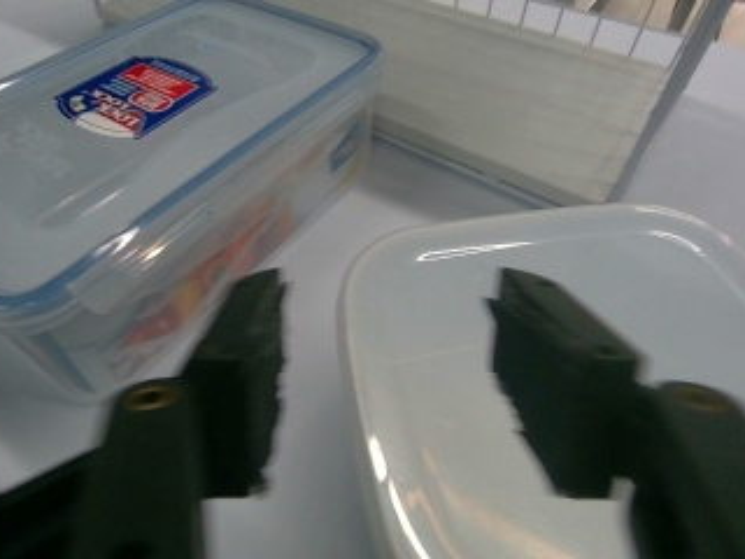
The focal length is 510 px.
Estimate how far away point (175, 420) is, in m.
0.06
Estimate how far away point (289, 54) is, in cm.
22.5
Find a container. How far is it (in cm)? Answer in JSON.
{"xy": [77, 199], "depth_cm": 16.8}
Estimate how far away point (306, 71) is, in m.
0.22
